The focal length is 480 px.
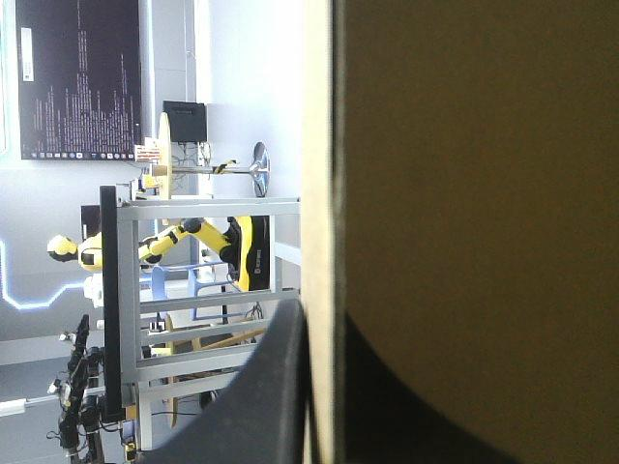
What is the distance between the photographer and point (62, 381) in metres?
1.682

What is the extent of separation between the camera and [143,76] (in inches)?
200.10

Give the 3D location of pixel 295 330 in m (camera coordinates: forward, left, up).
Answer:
(0.098, 0.002, -0.025)

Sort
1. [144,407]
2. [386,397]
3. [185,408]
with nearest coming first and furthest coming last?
1. [386,397]
2. [144,407]
3. [185,408]

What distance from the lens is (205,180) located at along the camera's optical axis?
500.3 centimetres

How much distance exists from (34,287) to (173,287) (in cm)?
190.9

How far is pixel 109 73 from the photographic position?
16.351ft

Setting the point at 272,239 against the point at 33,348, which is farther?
the point at 33,348

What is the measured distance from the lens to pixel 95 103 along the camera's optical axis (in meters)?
4.934

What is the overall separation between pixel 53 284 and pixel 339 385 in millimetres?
5281

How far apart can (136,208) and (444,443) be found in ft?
5.221

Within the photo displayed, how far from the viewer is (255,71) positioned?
333.9 centimetres

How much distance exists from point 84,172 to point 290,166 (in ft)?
9.886

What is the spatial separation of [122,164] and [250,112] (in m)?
2.145

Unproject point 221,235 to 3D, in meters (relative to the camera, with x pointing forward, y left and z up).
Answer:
(3.281, 0.581, -0.187)

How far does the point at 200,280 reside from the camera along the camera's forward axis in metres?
3.520

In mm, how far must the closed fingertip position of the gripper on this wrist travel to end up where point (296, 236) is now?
2339

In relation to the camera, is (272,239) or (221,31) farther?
(221,31)

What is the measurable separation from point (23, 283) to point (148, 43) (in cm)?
272.3

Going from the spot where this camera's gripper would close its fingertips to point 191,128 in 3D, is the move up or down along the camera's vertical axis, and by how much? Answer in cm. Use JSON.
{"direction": "up", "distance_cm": 87.2}

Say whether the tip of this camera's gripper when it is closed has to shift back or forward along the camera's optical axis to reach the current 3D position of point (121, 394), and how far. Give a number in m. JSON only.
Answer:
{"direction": "forward", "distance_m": 1.382}

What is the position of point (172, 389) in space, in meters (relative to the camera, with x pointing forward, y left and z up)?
(1.687, 0.466, -0.635)

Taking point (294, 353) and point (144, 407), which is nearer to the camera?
point (294, 353)

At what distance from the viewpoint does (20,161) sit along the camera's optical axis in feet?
15.310

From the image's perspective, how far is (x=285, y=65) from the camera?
2.760 meters

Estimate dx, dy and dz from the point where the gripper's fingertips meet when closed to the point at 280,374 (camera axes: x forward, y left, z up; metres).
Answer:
(-0.038, 0.006, 0.003)

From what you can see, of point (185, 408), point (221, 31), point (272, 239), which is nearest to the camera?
point (272, 239)
